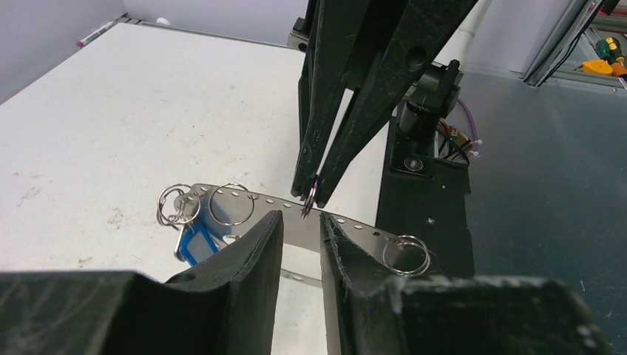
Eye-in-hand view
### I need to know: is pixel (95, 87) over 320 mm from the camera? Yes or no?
Yes.

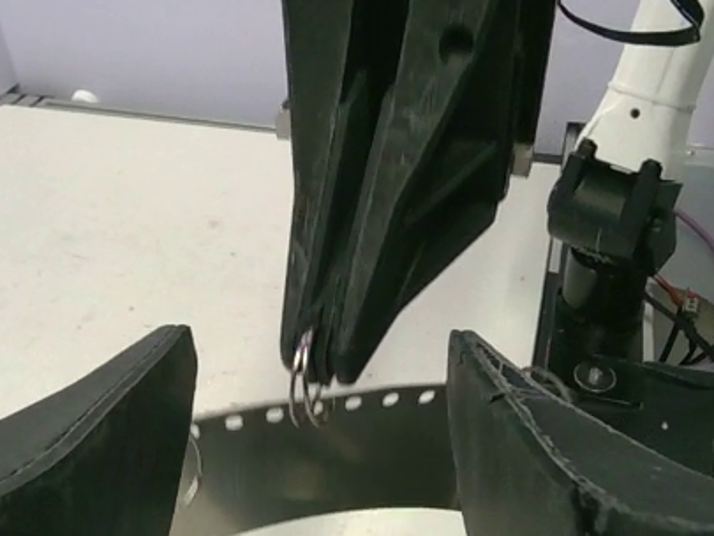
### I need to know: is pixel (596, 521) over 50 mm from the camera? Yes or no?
Yes.

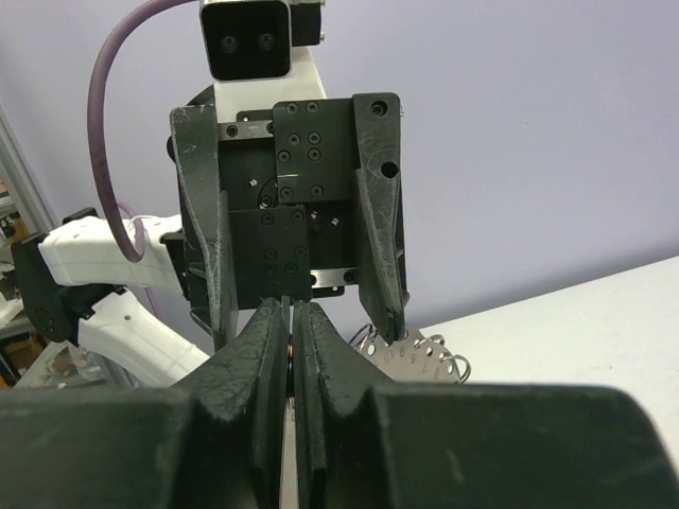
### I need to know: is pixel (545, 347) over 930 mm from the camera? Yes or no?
No.

